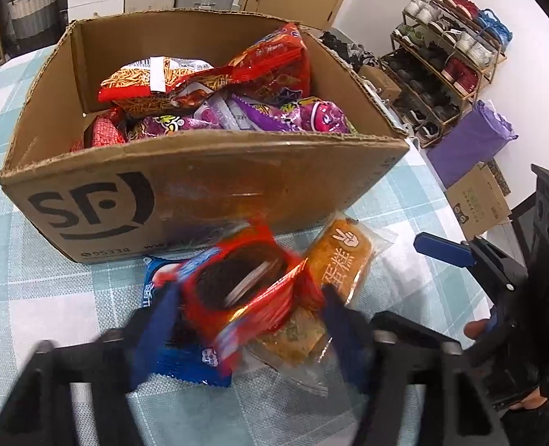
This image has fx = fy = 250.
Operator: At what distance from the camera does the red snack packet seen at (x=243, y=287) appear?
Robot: Its depth is about 130 millimetres.
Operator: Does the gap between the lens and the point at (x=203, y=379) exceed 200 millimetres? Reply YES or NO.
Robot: NO
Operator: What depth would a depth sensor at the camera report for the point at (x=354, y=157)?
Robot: 136 millimetres from the camera.
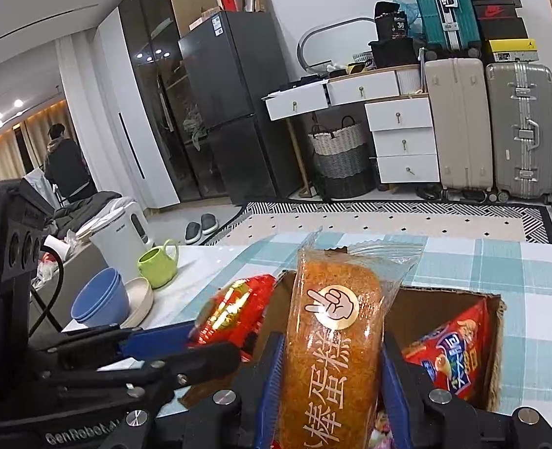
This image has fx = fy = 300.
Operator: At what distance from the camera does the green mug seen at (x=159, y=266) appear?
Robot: Its depth is about 881 millimetres.
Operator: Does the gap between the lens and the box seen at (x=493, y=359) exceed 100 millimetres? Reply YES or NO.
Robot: YES
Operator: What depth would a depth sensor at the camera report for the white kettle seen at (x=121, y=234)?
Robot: 950 millimetres from the camera.
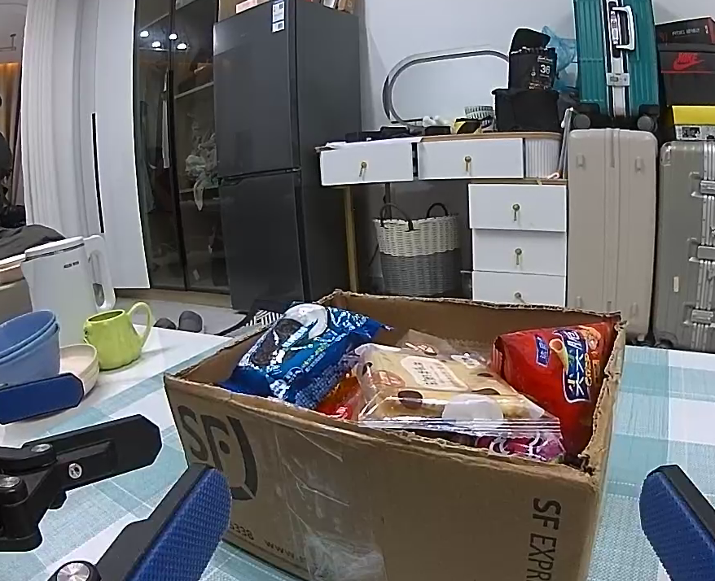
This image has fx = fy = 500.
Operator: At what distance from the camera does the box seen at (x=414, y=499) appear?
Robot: Its depth is about 182 millimetres.
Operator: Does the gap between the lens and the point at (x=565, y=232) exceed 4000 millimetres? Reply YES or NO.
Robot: NO
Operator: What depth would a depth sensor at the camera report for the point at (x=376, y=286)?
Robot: 2632 millimetres from the camera.
